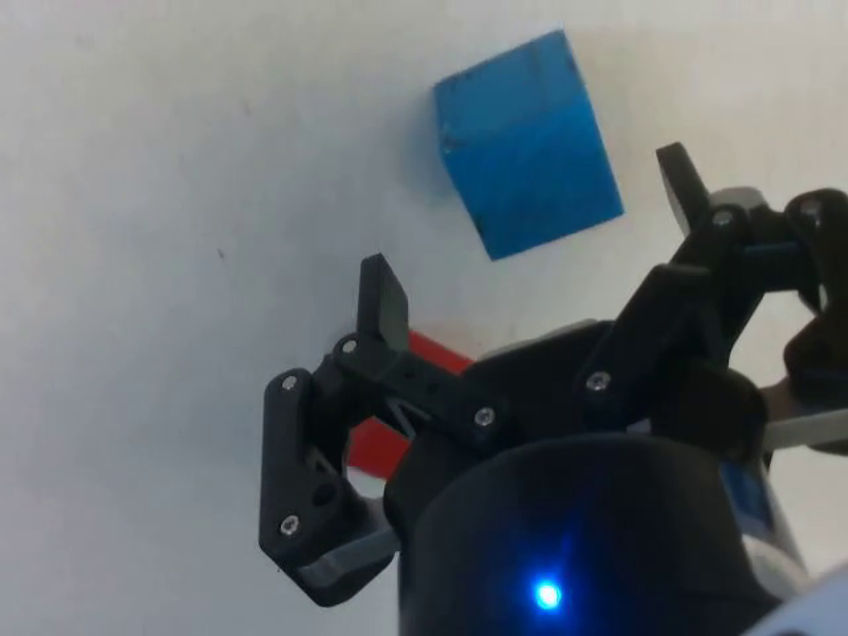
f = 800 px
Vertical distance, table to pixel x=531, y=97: 39 mm
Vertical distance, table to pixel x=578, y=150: 52 mm
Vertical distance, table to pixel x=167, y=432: 0 mm
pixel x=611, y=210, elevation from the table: 52 mm
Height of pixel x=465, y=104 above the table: 26 mm
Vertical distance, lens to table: 275 mm
